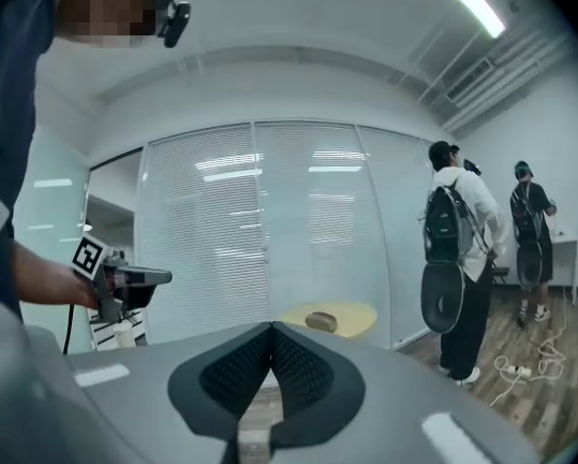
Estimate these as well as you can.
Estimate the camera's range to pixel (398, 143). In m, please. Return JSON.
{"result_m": 1.633}
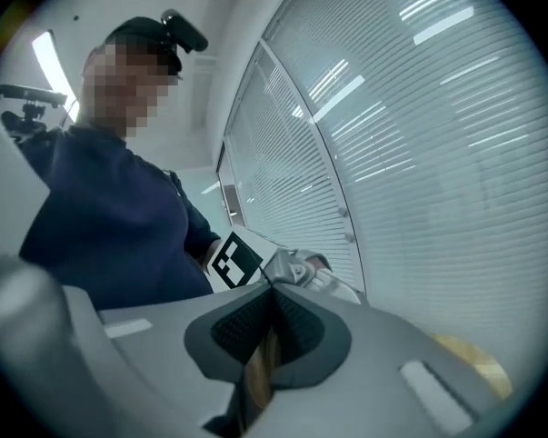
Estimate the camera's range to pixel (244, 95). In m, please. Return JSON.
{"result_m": 0.889}
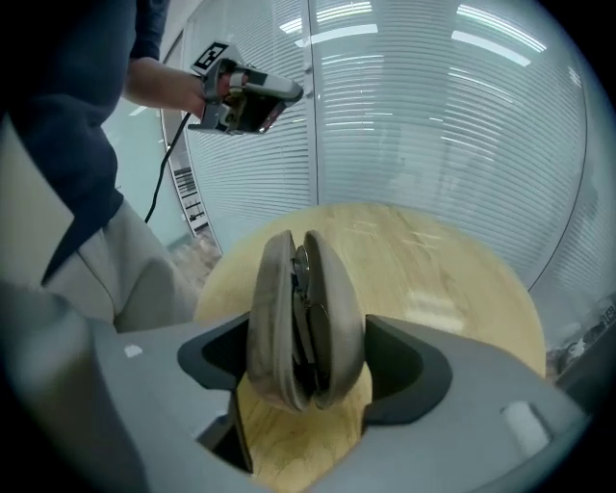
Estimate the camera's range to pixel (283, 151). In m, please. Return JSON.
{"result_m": 0.548}
